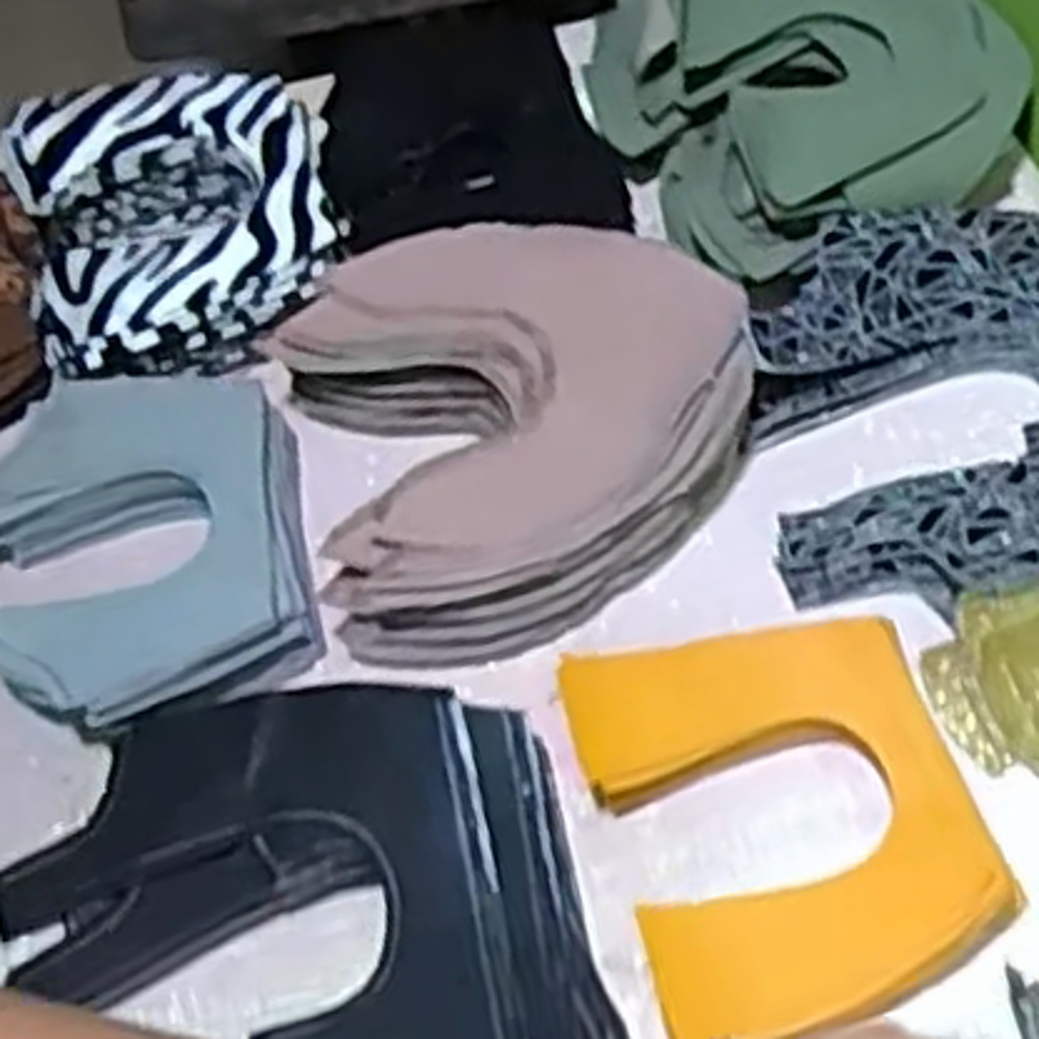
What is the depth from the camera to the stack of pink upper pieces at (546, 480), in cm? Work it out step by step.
Edges: (263, 352), (753, 352)
Real size across the line of sight ≈ 20.2 cm
Size in the image = 753 − 263 = 490 px
Focal length ≈ 1600 px
Depth = focal length × real size / size in the image = 1600 × 20.2 / 490 = 66.0 cm
